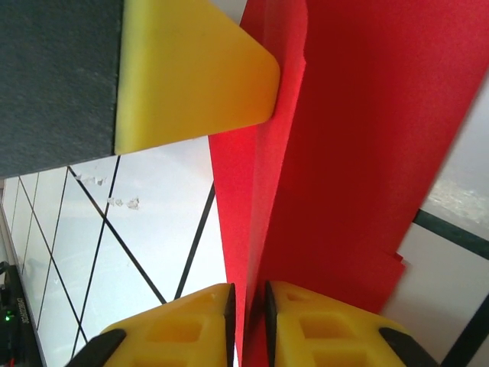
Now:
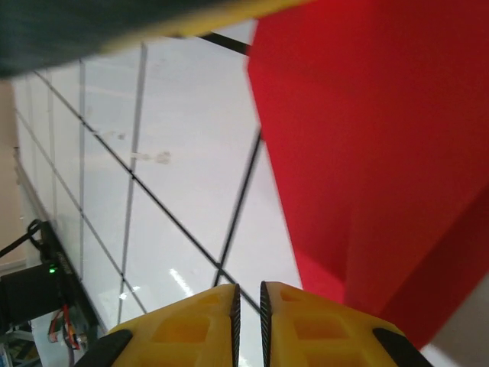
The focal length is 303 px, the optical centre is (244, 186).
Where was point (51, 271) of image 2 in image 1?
[7, 318]
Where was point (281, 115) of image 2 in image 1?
[231, 169]
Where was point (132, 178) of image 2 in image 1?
[103, 222]
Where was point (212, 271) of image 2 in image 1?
hidden
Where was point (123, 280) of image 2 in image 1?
[79, 329]
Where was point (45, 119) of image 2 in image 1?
hidden
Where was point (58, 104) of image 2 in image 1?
hidden
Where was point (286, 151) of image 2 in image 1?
[233, 200]
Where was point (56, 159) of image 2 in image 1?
[37, 202]
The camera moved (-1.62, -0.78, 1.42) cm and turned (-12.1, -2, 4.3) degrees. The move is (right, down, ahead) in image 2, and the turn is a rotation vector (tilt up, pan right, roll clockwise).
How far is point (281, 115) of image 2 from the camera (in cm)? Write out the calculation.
Same point in image 1: (231, 169)
Lens distortion: small
Without the rotation = (231, 169) rotated by (12.1, 2, -4.3) degrees = (238, 104)
Disparity in x = 238 - 281 = -43 px
Pixels from centre = 238 - 244 = -6 px
Depth = (focal length × move right - pixels from centre × move ahead) / disparity = (303 × (-1.62) - (-6) × 1.42) / (-43) = (-490.86 - (-8.52)) / (-43) = -482.34 / (-43) = 11.2 cm
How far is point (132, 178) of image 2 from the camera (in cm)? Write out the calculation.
Same point in image 1: (103, 222)
Lens distortion: small
Without the rotation = (103, 222) rotated by (12.1, 2, -4.3) degrees = (117, 168)
Disparity in x = 117 - 132 = -15 px
Pixels from centre = 117 - 244 = -127 px
Depth = (focal length × move right - pixels from centre × move ahead) / disparity = (303 × (-1.62) - (-127) × 1.42) / (-15) = (-490.86 - (-180.34)) / (-15) = -310.52 / (-15) = 20.7 cm
